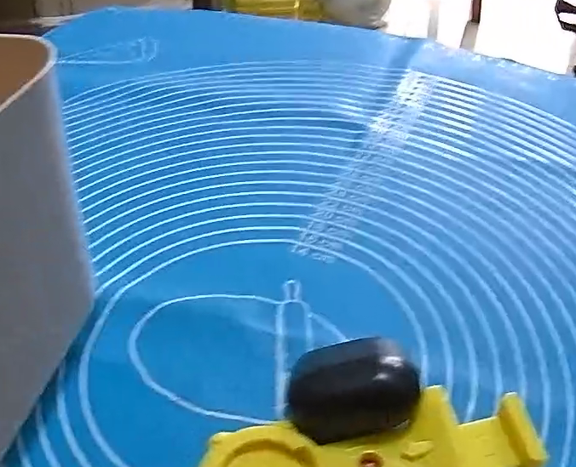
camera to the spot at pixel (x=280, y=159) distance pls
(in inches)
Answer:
13.6 in
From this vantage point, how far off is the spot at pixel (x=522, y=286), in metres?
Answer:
0.265 m
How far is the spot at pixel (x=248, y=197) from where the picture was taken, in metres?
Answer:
0.319 m
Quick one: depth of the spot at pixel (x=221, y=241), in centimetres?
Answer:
29.3 cm
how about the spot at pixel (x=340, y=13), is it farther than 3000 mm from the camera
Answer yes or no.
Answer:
no
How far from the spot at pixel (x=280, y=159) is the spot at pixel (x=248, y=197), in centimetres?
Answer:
3.9 cm
